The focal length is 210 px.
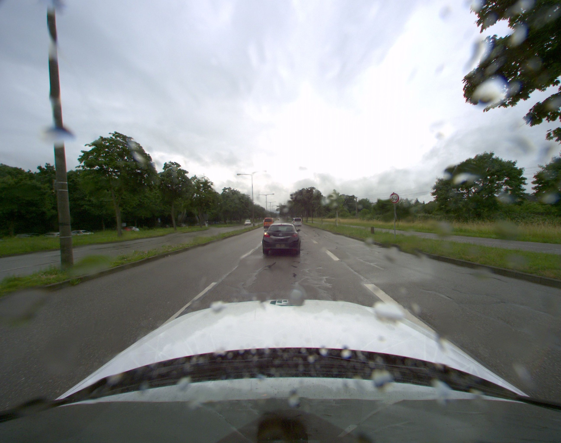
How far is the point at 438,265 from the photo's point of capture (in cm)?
701

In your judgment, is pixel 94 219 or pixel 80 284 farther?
pixel 94 219

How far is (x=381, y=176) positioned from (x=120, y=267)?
12.8m

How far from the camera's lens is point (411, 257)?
27.6ft

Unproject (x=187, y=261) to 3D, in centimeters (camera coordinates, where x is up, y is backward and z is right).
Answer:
(-153, -781, -361)

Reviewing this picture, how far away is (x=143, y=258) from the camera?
786 cm

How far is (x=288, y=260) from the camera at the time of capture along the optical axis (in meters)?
8.10

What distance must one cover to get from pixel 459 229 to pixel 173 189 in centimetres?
3887

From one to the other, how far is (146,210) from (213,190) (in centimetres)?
2279

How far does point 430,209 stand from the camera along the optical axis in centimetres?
6434

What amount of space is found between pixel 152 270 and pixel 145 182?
76.1ft

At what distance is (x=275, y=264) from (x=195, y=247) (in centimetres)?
650

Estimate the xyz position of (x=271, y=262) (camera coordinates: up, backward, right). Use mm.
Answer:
(-1660, -8279, -512)

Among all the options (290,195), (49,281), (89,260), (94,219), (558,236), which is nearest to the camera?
(49,281)

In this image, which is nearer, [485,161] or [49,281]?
[49,281]

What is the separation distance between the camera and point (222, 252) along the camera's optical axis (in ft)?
34.1

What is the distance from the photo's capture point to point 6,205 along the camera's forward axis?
31685 millimetres

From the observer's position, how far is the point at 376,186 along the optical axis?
1245cm

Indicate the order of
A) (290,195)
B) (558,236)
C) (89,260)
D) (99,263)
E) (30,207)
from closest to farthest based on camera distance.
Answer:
(99,263) → (89,260) → (558,236) → (30,207) → (290,195)

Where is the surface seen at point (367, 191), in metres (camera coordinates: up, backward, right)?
(1.67, -12.50, 4.92)

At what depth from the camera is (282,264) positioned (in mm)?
7485

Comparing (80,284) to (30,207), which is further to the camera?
(30,207)

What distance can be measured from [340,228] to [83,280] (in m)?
23.0
